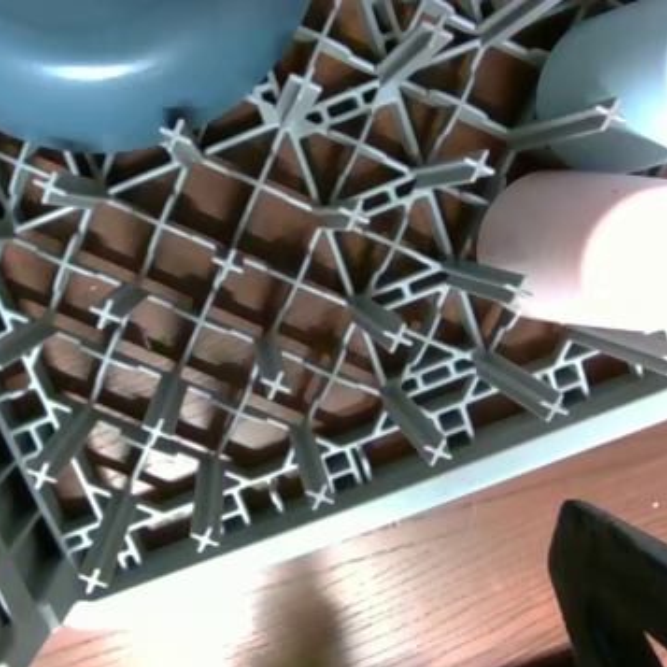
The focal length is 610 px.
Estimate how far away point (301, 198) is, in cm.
31.2
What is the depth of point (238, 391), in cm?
34.2
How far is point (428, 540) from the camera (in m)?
0.365
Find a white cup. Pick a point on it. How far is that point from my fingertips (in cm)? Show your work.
Where the fingertips would meet: at (244, 557), depth ~ 9.5 cm
White cup: at (615, 241), depth ~ 22.4 cm
Ahead = object depth - fingertip depth = 22.4 - 9.5 = 12.9 cm
Right of the fingertips ~ 13.8 cm
Down from the fingertips ~ -6.9 cm
Straight-line distance = sqrt(ahead**2 + right**2 + down**2) = sqrt(12.9**2 + 13.8**2 + (-6.9)**2) = 20.1 cm
